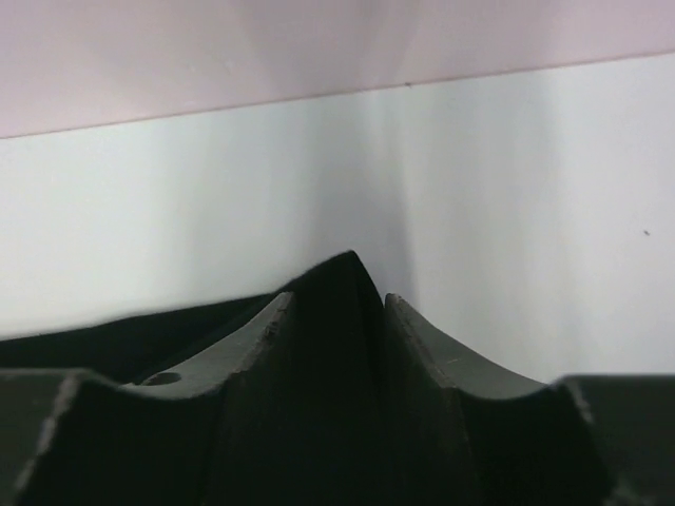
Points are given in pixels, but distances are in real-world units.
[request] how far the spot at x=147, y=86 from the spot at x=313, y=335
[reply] 12.6 cm
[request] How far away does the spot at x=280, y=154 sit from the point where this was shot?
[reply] 18.3 cm
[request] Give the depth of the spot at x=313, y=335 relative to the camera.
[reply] 16.6 cm
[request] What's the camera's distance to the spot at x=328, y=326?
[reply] 16.5 cm
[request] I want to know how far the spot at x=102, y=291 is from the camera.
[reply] 18.5 cm
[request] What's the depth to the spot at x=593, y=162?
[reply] 16.9 cm
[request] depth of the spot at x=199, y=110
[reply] 19.0 cm
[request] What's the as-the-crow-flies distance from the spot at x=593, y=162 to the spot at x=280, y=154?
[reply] 13.2 cm
